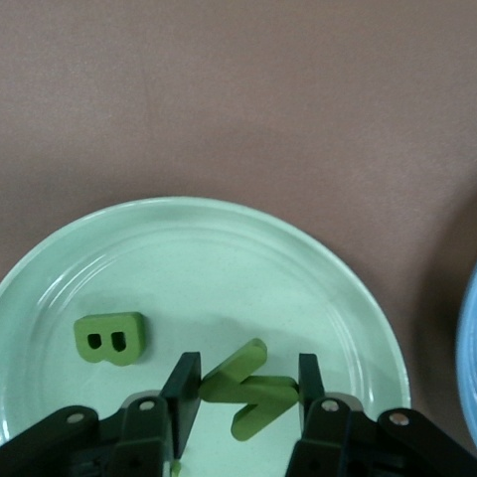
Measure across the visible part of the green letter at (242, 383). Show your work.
Physical span ≈ 3.0 cm
Edge pixels: (224, 361), (273, 420)
Span in pixels = √((273 - 224)² + (420 - 361)²) = 77 px
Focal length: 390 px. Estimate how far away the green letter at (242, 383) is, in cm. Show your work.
Depth = focal length × physical span / span in pixels = 390 × 3.0 / 77 = 15.2 cm
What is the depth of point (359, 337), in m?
0.178
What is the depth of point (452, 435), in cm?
19.9
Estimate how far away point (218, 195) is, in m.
0.184
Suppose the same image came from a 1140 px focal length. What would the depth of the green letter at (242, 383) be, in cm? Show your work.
Depth = focal length × physical span / span in pixels = 1140 × 3.0 / 77 = 44.4 cm
